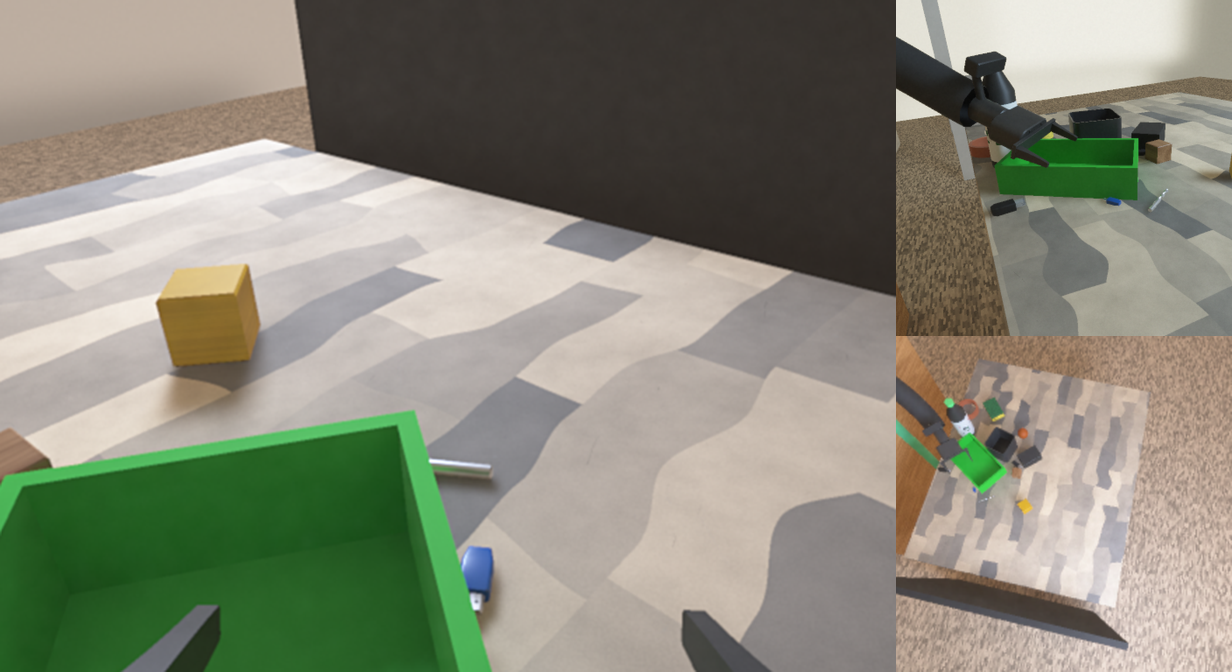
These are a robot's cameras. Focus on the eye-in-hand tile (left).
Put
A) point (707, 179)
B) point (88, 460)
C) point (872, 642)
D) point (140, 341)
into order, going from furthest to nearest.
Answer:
1. point (707, 179)
2. point (140, 341)
3. point (88, 460)
4. point (872, 642)

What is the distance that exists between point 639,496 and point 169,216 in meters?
0.49

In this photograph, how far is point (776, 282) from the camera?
446 millimetres

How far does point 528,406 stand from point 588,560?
9.9cm

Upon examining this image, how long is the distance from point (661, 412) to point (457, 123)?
18.79 inches

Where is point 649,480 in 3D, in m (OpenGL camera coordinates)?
(0.083, -0.059, -0.293)

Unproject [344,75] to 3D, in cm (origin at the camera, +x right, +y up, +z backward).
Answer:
(-11.9, 30.1, -82.4)

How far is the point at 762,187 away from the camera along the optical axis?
20.90 inches

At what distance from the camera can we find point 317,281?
0.48 meters

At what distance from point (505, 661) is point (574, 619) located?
0.03 metres

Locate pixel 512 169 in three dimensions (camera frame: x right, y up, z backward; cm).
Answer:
(6.3, 16.3, -69.8)

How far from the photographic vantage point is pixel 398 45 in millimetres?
746

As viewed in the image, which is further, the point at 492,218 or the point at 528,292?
the point at 492,218

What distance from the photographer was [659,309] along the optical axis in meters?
0.42

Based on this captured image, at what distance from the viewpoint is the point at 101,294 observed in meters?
0.48

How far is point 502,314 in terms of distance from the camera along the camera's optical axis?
1.404ft

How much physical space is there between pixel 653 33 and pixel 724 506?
0.40m

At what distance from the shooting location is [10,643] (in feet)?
0.68

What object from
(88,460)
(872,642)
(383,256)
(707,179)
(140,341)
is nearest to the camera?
(872,642)

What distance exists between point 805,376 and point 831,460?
0.217 ft

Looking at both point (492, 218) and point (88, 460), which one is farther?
point (492, 218)

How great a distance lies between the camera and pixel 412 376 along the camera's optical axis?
372 mm
